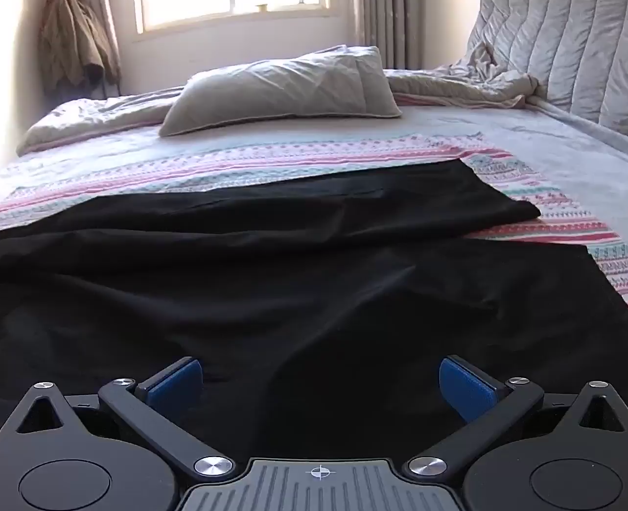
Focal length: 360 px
The pants at (271, 285) lies at roughly 12.8 inches from the camera.
From the viewpoint of this photo, the rumpled grey quilt at (462, 84) is 43.1 inches away.
Between the surface at (172, 202) and the grey pillow at (286, 89), the greater distance from the camera belongs to the grey pillow at (286, 89).
The surface at (127, 128) has a depth from the camera of 41.1 inches.
Measured from the camera, the surface at (413, 21) is 83.0 inches away.
The surface at (136, 165) is at a depth of 26.7 inches.
The segment joining the grey pillow at (286, 89) and the rumpled grey quilt at (462, 84) has a length of 24.8 inches.
Seen from the camera, the surface at (284, 26) lies further off than the surface at (78, 77) by about 14.6 inches.
